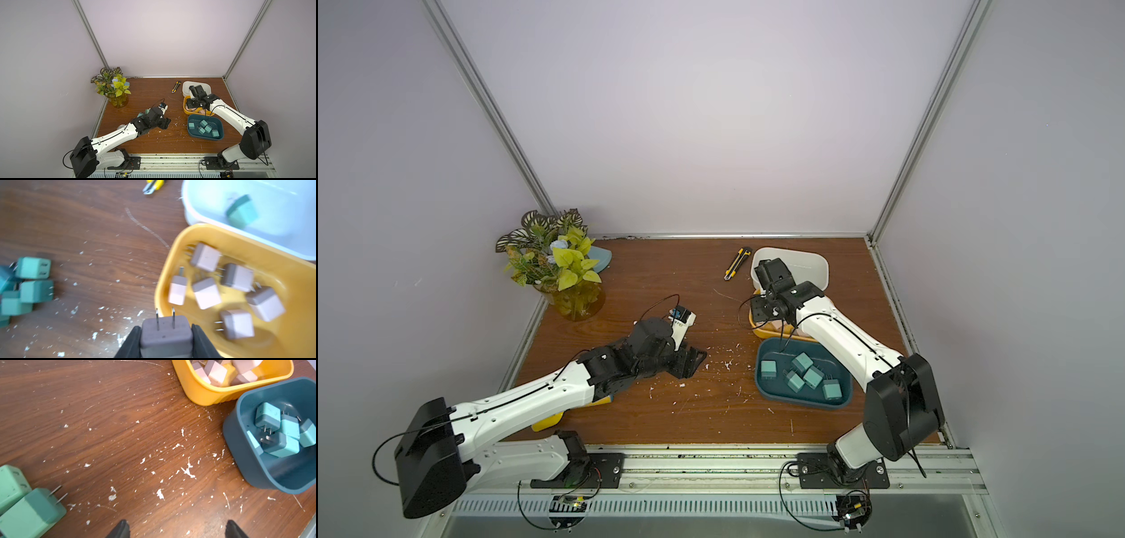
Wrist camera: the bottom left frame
Right now, the teal bin located at <243, 460> is 18.9 cm from the gripper tips.
Centering the claw on the yellow bin located at <195, 388> means moving it 3.4 cm right and 4.7 cm up.
Counting only the direction the gripper points, the yellow bin located at <195, 388> is ahead of the jaw tips by 20.1 cm.
